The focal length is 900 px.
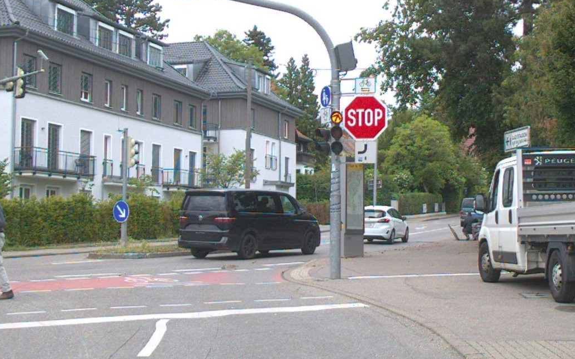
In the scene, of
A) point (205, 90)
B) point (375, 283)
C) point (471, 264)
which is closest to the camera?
point (375, 283)

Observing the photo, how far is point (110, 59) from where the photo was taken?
51.1 m

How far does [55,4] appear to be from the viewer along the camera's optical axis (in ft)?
159

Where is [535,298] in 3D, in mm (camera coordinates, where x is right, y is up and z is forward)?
(3546, -1628, 12757)

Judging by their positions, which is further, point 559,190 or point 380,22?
point 380,22

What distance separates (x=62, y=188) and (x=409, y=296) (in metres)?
36.5

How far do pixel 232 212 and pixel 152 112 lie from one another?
33.0 metres

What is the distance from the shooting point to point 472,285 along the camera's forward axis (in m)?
15.2

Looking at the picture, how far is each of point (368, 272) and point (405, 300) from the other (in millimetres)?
5290

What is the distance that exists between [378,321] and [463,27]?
57.1ft

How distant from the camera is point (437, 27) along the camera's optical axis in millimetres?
27053

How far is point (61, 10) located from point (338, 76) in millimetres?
34524

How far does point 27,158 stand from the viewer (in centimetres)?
4500

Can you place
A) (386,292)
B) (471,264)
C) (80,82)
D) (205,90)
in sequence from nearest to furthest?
(386,292) → (471,264) → (80,82) → (205,90)

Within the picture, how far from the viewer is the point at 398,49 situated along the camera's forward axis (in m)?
29.2

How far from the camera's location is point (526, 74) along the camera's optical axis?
2360 cm

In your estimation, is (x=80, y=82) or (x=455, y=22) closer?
(x=455, y=22)

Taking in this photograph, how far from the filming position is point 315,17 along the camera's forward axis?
1794 cm

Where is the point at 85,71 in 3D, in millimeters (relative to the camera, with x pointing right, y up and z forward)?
(-10965, 5641, 49977)

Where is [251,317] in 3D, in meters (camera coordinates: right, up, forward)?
(-0.45, -1.64, 11.27)

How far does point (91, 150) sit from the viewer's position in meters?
50.2

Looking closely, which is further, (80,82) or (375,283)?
(80,82)

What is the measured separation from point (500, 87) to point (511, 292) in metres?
12.6
